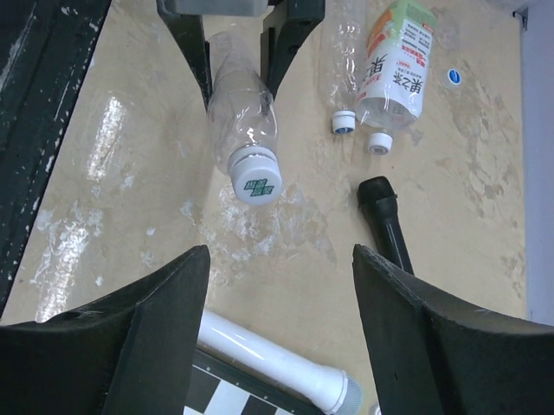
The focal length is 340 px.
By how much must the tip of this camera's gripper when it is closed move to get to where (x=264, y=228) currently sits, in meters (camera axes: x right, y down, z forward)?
(-0.022, 0.001, 0.267)

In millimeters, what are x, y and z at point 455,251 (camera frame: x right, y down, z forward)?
(265, 59, 521)

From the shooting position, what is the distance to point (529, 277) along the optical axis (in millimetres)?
572

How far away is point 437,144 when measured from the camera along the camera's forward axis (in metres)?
0.547

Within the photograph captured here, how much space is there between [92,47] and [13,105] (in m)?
0.104

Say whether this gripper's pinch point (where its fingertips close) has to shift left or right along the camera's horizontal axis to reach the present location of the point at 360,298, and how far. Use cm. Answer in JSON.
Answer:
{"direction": "right", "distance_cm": 3.2}

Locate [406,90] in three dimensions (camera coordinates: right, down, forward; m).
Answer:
(0.161, -0.161, 0.445)

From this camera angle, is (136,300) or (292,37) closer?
(136,300)

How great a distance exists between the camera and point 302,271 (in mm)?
425

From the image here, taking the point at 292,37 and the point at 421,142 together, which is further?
the point at 421,142

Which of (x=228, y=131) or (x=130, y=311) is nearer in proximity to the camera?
(x=130, y=311)

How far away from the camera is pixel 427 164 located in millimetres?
532

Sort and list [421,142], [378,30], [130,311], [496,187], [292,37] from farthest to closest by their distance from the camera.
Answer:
[496,187]
[421,142]
[378,30]
[292,37]
[130,311]

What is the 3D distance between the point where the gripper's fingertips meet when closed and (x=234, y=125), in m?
0.107

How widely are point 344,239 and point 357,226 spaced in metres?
0.028

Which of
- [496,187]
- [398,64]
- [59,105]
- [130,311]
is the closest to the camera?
[130,311]

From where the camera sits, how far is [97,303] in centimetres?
8.5

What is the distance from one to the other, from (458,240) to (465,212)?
5.1cm

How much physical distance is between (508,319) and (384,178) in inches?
15.54

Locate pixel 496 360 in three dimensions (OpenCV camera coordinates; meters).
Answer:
(0.032, 0.022, 0.051)

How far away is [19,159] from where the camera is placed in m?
0.332

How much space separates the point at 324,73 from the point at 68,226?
379mm

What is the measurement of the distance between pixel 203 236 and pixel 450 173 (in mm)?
404

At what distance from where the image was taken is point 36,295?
32.2 centimetres

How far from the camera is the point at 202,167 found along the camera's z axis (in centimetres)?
40.2

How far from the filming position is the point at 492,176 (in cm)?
58.2

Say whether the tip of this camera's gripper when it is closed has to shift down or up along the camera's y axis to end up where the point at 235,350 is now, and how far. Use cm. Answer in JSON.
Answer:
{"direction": "down", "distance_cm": 12.5}
